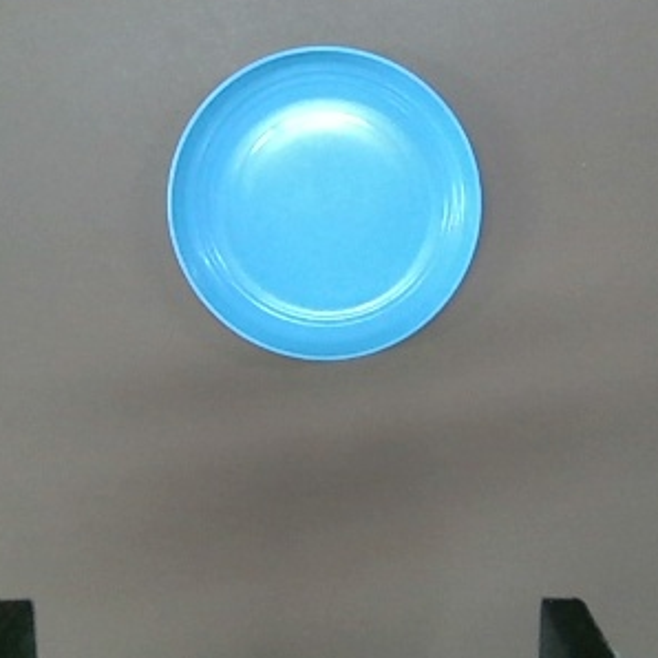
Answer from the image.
From the image, the width of the blue plate near x=325, y=179 is estimated at 196 millimeters.
